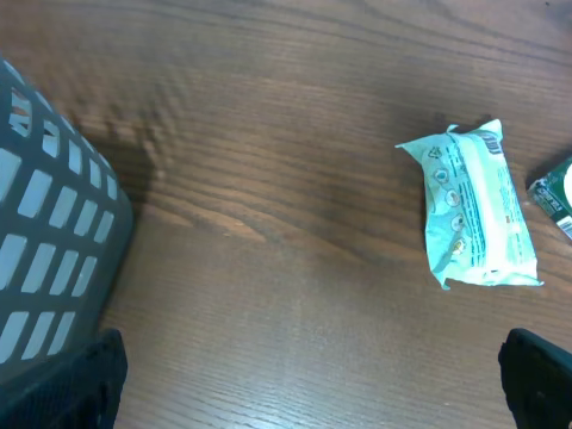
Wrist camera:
| the surface at [171, 341] depth (centimetres) | 29.1 |
| distance from the surface at [212, 384] to the surface at [86, 247] (centimetres) | 12.7 |
| the surface at [522, 196] camera depth (centimetres) | 28.0 |
| the surface at [315, 157]–the surface at [522, 196] distance (centimetres) | 16.2 |
